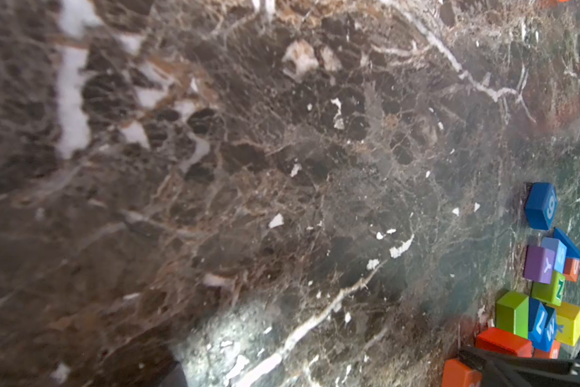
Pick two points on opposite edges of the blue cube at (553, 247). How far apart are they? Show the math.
Actual size ≈ 3.4 cm
Endpoints: (547, 237), (564, 266)
Size in pixels = √((564 - 547)² + (266 - 237)²) = 34 px
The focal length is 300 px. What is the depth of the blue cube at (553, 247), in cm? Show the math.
Distance from the camera = focal length · actual size / size in pixels = 300 · 3.4 / 34 = 30.0 cm
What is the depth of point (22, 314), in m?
0.073
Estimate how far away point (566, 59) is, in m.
0.315
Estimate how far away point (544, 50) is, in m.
0.274
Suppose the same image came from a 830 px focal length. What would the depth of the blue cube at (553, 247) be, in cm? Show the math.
Distance from the camera = focal length · actual size / size in pixels = 830 · 3.4 / 34 = 83.0 cm
